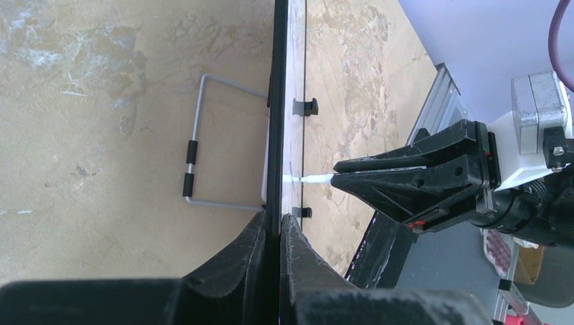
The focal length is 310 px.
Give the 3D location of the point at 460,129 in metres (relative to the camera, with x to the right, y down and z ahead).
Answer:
(0.137, -0.026, 0.241)

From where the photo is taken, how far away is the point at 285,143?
128 millimetres

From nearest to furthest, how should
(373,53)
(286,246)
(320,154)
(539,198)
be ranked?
(286,246)
(539,198)
(320,154)
(373,53)

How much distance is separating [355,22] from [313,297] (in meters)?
0.60

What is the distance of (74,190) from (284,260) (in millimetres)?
279

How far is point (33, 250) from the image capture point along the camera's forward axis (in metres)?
0.27

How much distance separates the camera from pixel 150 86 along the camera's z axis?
0.34 metres

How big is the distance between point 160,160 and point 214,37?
0.17m

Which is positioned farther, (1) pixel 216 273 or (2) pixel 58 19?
(2) pixel 58 19

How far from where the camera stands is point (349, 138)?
1.704 ft

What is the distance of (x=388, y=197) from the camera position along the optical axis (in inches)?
10.88

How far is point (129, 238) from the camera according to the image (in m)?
0.31

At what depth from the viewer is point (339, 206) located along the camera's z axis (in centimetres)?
49.0

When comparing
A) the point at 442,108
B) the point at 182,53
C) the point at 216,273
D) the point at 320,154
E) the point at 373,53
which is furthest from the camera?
the point at 442,108

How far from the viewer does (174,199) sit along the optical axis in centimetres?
34.1

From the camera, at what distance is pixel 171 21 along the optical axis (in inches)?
14.07

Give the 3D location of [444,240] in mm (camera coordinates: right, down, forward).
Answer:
(338, 168, 655)

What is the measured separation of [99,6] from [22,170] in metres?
0.17

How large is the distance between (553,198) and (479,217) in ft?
0.20

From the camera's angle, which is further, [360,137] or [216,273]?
[360,137]

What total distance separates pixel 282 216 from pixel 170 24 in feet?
1.05

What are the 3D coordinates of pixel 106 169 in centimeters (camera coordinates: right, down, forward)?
(-17.6, 0.6, 30.5)

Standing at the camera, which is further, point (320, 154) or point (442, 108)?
point (442, 108)
